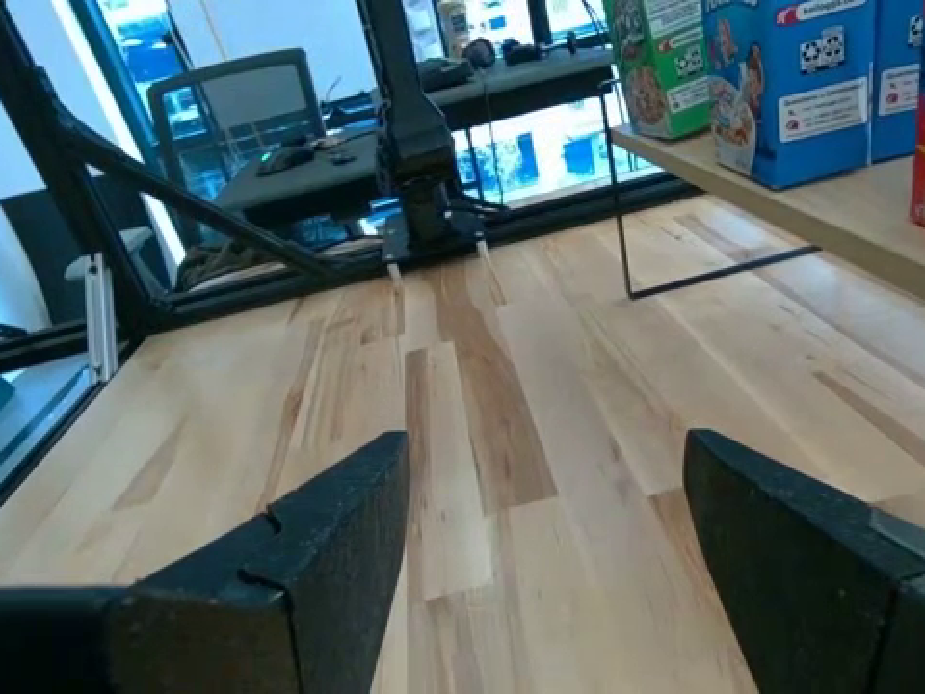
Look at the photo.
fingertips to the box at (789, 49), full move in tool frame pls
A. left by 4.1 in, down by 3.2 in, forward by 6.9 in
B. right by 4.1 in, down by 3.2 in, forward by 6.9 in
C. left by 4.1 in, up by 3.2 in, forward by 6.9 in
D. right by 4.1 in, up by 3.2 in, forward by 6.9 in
D

